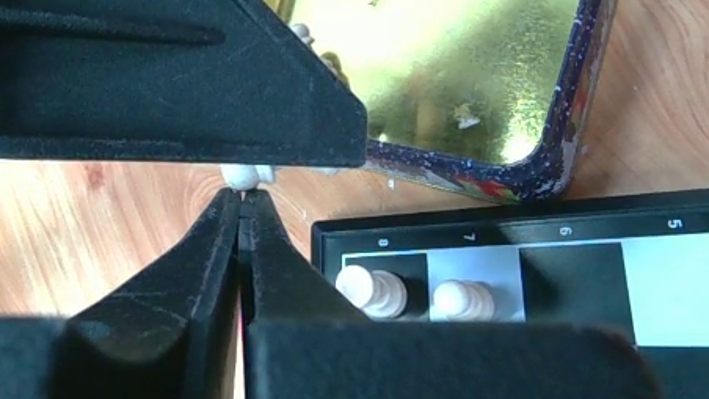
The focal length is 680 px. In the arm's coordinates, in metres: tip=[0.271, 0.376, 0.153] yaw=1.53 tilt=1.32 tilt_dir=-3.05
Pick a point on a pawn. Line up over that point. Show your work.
Pawn: at (463, 297)
Going straight down, the gripper lands at: (242, 205)
Offset right in the image ≈ 0.028 m
Offset up in the image ≈ -0.008 m
Image right, in the arm's axes = (cos(yaw), sin(yaw)) = (cos(1.53), sin(1.53)) = (0.041, 0.999)
Image up, in the arm's axes = (-sin(yaw), cos(yaw)) = (-0.999, 0.041)
Move = offset right × image right + offset up × image up = 0.028 × (0.041, 0.999) + (-0.008) × (-0.999, 0.041) = (0.009, 0.028) m
Target = tip + move = (0.271, 0.376) + (0.009, 0.028) = (0.280, 0.404) m
Length of the move = √(0.009² + 0.028²) = 0.029 m
Lined up to begin with (within 0.02 m)? 0.029 ≥ 0.02, so no
